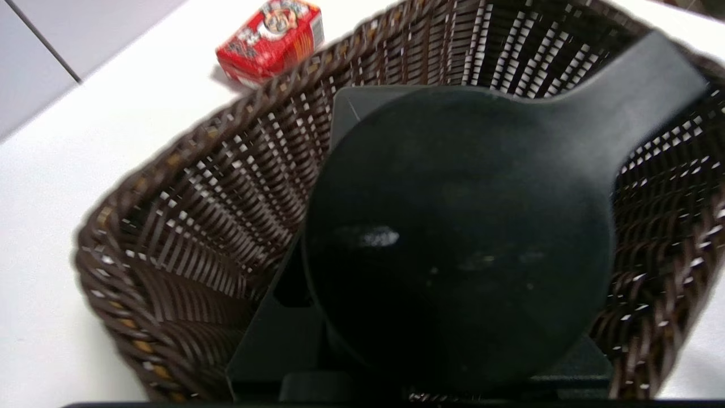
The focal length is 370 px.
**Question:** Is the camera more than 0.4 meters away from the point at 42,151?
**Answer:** nope

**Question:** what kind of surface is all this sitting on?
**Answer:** a plain white surface

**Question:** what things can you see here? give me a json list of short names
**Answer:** ["woven basket", "small red packet", "black rounded object with a handle-like arm", "dark flat-sided object"]

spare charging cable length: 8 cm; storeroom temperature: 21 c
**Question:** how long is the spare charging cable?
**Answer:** 8 cm

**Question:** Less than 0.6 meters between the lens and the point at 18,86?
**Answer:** yep

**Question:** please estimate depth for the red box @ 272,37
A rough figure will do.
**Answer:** The distance between the lens and the red box @ 272,37 is 0.31 meters.

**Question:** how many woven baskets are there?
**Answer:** there is one woven basket.

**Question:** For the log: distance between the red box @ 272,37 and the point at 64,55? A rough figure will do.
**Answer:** A string stretched from the red box @ 272,37 to the point at 64,55 would measure 0.19 meters.

